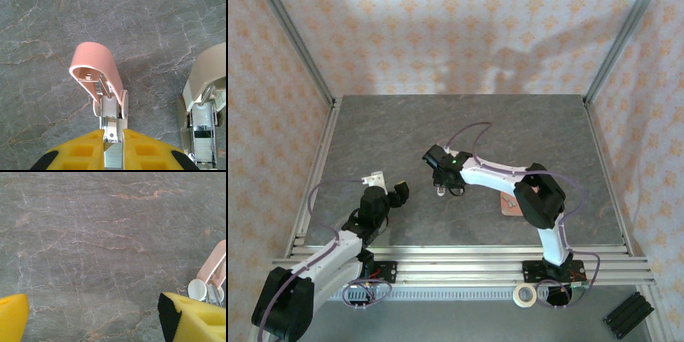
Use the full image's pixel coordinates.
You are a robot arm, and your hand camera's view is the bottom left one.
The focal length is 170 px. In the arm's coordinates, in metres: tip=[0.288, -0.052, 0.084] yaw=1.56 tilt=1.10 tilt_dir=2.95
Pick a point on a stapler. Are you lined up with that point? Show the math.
Stapler: pixel (215, 269)
Where the gripper would land, going straight down: (66, 323)
Error right in the image ≈ 0.154 m
Error up in the image ≈ 0.056 m
Image right, in the arm's axes = (cos(yaw), sin(yaw)) = (cos(1.56), sin(1.56)) = (0.011, 1.000)
Image up, in the arm's axes = (-sin(yaw), cos(yaw)) = (-1.000, 0.011)
Move = error right * image right + error up * image up = 0.154 * (0.011, 1.000) + 0.056 * (-1.000, 0.011) = (-0.054, 0.155) m
New position = tip + move = (0.288, -0.052) + (-0.054, 0.155) = (0.234, 0.103) m
Distance to move = sqrt((-0.054)^2 + 0.155^2) = 0.164 m
Lined up (within 0.02 m)? 0.164 >= 0.02, so no
